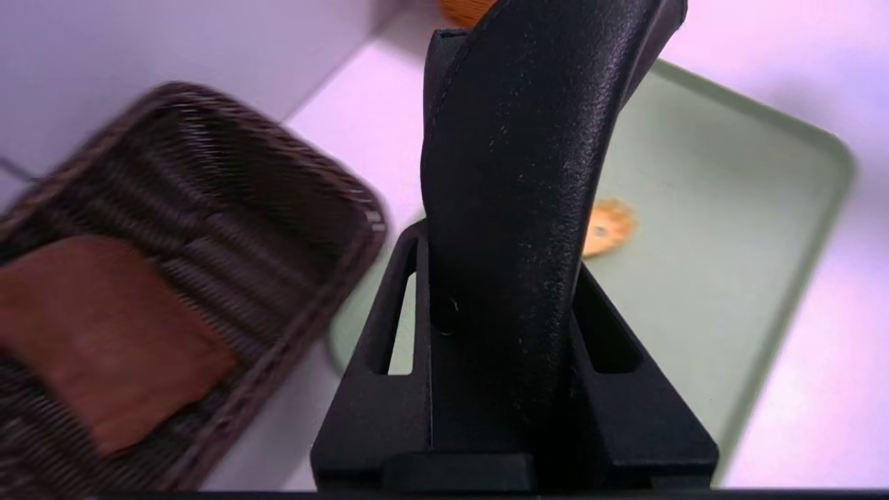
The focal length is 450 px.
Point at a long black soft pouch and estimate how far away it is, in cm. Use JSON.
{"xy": [521, 173], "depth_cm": 8.0}
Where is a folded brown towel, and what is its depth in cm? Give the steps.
Location: (111, 332)
Endpoints: (28, 253), (176, 410)
Span in the image = √((176 - 28)² + (410 - 253)²) = 216 px
True span ≈ 12.1 cm
Depth = focal length · true span / span in the image = 450 · 12.1 / 216 = 25.2 cm
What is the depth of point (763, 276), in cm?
33.5
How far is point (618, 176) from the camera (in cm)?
37.5
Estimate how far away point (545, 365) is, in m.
0.082
